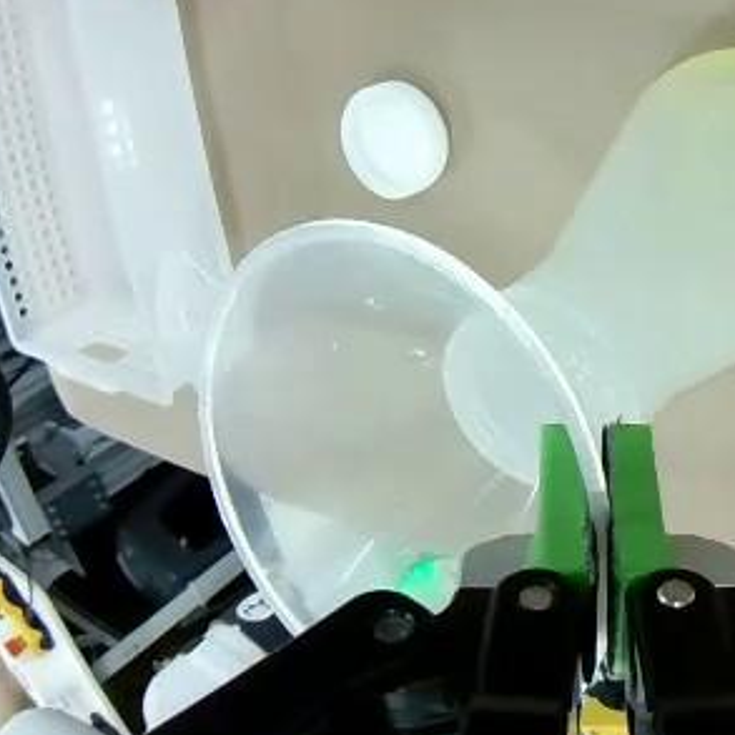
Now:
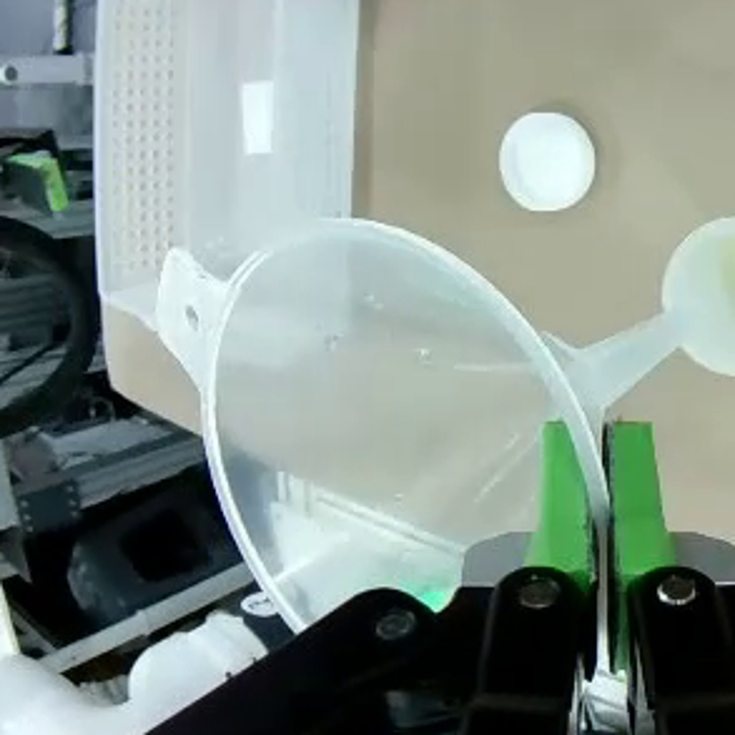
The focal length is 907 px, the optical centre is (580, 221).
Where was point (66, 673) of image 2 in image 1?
[128, 671]
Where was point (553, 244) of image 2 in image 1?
[424, 229]
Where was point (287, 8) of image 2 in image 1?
[85, 27]
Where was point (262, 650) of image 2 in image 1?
[258, 654]
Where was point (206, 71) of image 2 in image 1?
[60, 88]
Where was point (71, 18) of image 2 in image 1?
hidden
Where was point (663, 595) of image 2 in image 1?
on the gripper
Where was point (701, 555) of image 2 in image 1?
on the gripper
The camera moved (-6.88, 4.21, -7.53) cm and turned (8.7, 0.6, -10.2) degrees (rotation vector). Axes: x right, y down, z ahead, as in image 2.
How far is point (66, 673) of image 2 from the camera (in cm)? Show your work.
In image 1: (128, 671)
Lens distortion: too large to triangulate
Depth ~ 159.2 cm
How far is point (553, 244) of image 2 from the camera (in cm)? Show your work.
In image 1: (424, 229)
Lens distortion: small
Corrected for the turn = (424, 229) rotated by (-8.7, -0.6, 10.2) degrees = (401, 338)
Disparity in x = 401 - 553 = -152 px
Pixels from centre = 401 - 580 = -179 px
Depth = (focal length * move right - pixels from centre * move ahead) / disparity = (907 * (-6.88) - (-179) * (-7.53)) / (-152) = (-6240.16 - 1347.87) / (-152) = -7588.03 / (-152) = 49.9 cm
